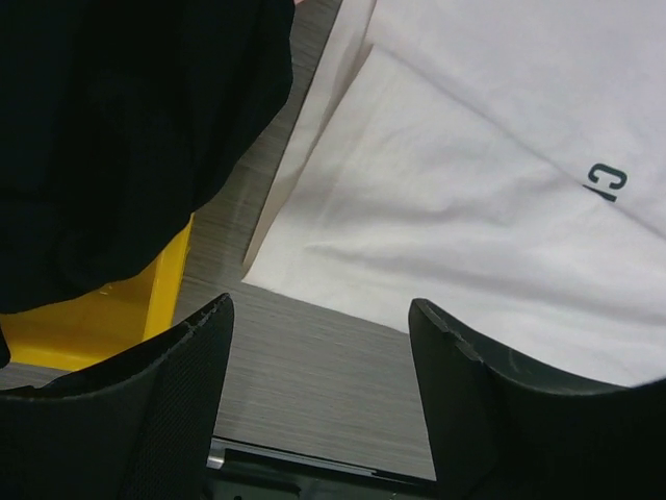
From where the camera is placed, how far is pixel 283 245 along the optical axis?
26.7 centimetres

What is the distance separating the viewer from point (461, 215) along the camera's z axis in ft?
0.921

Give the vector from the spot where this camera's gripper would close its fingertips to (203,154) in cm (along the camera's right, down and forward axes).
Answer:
(-4.6, -5.5, 0.3)

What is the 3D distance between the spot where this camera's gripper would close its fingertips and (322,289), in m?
0.133

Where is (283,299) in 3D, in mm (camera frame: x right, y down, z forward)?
(-35, 32, 282)

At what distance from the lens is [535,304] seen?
31.5 centimetres

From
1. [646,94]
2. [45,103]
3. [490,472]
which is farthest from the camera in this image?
[646,94]

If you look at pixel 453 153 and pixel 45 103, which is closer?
pixel 45 103

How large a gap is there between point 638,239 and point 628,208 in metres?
0.029

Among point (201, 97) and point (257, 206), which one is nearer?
point (201, 97)

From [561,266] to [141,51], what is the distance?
11.90 inches

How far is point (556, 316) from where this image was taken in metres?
0.322

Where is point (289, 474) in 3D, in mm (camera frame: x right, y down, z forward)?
(-36, 182, 333)

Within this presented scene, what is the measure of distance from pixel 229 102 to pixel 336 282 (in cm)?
15.8

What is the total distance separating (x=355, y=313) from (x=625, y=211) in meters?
0.215

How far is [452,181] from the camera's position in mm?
272

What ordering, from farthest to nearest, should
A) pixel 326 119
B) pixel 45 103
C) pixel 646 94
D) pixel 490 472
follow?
pixel 646 94, pixel 326 119, pixel 45 103, pixel 490 472

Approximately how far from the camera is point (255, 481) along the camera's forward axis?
1.083ft

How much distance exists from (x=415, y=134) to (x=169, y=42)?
0.162 metres

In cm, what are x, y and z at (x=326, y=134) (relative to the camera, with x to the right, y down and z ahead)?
(-0.5, -7.2, 24.9)

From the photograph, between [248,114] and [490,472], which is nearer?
[490,472]

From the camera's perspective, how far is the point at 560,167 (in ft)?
0.921

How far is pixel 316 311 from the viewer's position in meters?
0.288

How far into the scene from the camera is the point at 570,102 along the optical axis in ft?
0.873

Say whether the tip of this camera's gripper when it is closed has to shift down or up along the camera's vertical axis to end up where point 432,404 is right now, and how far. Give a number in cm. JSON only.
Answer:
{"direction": "down", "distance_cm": 2.6}

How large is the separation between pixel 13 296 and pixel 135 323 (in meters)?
0.084

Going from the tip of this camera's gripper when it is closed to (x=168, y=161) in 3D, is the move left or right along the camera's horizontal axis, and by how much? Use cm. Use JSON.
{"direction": "left", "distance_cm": 5.7}
